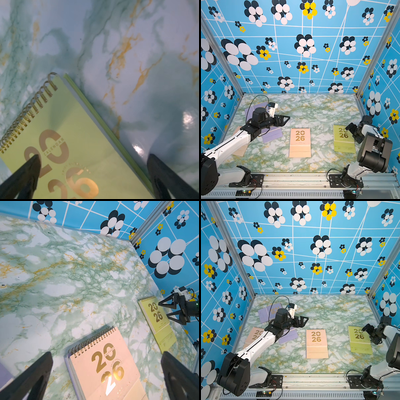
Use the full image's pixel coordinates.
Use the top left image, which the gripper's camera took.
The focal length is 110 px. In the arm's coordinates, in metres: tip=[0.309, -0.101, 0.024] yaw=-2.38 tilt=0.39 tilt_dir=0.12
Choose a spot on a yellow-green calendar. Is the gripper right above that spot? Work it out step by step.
Yellow-green calendar: pixel (73, 117)
Spot straight below the gripper: (92, 158)
Gap right in the image: about -0.016 m
Gap up in the image: about 0.034 m
Image right, in the arm's axes = (cos(yaw), sin(yaw)) = (cos(-2.38), sin(-2.38)) = (-0.724, -0.690)
Image up, in the arm's axes = (-sin(yaw), cos(yaw)) = (0.690, -0.724)
Move = gap right * image right + gap up * image up = -0.016 * (-0.724, -0.690) + 0.034 * (0.690, -0.724) = (0.035, -0.014) m
Target = tip + move = (0.309, -0.101) + (0.035, -0.014) = (0.344, -0.115) m
Length of the move = sqrt(0.035^2 + (-0.014)^2) = 0.038 m
Lined up (within 0.02 m)? 0.038 >= 0.02, so no
